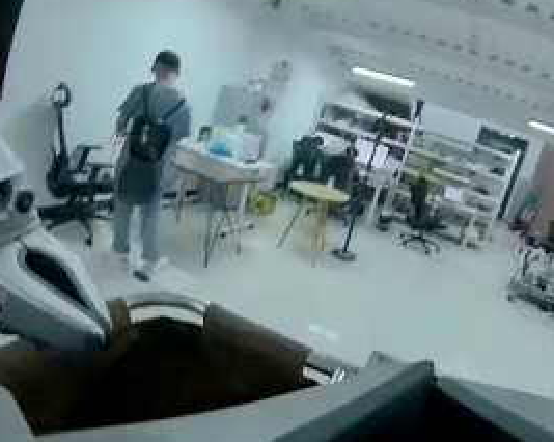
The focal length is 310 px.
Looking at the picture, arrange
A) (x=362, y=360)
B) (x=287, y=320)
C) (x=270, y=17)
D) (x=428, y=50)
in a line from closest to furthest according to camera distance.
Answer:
(x=362, y=360), (x=287, y=320), (x=428, y=50), (x=270, y=17)

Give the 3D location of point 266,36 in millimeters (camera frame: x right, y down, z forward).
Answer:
(-300, -2432, 4038)

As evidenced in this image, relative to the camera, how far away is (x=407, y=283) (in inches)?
118.38

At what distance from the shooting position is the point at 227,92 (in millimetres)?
3906

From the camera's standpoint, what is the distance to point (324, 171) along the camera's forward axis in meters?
4.356

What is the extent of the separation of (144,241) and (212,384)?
226.9 cm

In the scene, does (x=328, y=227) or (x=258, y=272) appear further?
(x=328, y=227)

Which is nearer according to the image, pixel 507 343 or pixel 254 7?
pixel 507 343

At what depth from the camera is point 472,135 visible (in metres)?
3.628

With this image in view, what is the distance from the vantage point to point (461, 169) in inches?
146.88

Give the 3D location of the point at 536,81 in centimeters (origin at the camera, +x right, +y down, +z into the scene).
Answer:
(292.6, -176.9, 261.2)

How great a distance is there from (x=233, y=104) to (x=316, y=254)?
2047 mm

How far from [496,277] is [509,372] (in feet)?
6.985

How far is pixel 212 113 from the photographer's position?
399.1 cm

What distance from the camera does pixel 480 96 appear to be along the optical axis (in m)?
3.442

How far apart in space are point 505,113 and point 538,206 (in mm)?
1585

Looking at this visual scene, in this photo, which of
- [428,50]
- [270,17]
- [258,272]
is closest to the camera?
[258,272]

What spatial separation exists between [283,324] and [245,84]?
319.3 centimetres

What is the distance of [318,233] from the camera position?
3.284 metres

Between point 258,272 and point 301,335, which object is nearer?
point 301,335

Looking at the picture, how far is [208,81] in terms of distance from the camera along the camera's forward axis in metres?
3.768

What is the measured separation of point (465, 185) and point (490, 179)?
14.82 inches

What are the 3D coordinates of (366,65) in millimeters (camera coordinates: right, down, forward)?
(1198, -2408, 4387)
